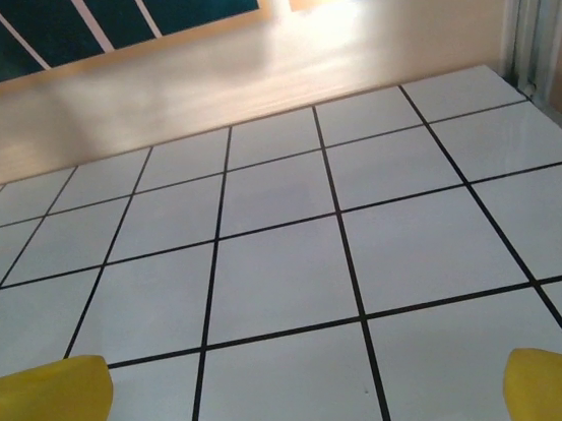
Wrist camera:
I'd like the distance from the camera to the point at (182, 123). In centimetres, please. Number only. 48.6
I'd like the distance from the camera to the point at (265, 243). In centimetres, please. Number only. 30.9
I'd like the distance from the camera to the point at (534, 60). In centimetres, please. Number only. 42.0
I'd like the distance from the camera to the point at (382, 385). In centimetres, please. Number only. 20.1
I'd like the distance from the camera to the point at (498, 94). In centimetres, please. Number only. 39.1
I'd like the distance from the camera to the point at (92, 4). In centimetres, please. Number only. 40.9
